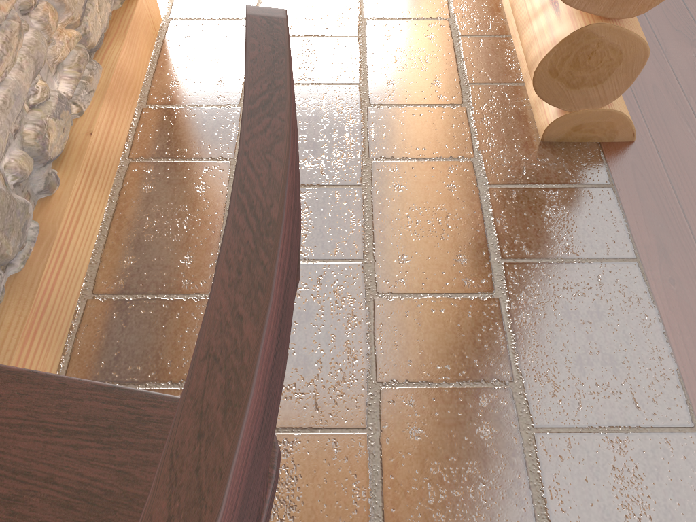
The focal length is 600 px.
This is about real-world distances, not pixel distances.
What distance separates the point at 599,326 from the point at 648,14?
1602 mm

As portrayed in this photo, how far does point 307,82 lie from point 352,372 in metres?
1.20

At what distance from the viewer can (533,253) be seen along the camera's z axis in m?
1.82

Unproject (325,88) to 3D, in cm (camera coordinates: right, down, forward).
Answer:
(-9, -65, 226)

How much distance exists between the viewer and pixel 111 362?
161 centimetres

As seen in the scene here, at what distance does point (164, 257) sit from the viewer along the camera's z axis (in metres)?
1.81

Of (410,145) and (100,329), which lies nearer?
(100,329)

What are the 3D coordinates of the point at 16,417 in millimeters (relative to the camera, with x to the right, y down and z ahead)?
(-349, 165, 636)

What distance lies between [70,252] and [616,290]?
155 cm

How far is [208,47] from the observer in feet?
7.90

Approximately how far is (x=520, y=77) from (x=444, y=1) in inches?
22.4

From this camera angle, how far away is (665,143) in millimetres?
2093

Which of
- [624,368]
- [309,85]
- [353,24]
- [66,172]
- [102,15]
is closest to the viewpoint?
[624,368]

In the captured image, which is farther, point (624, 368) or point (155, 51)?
point (155, 51)

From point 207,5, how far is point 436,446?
2.07 metres

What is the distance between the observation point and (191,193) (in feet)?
6.42

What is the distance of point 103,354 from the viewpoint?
162cm

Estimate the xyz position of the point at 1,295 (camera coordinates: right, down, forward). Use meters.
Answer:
(-0.83, 0.08, 1.44)

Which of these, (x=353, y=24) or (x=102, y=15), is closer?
(x=102, y=15)

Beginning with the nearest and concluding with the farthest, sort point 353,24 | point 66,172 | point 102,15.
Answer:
point 66,172 < point 102,15 < point 353,24

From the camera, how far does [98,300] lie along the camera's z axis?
1.72m

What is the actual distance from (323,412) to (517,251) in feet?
2.51

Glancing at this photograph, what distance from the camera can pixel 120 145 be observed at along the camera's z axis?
205cm
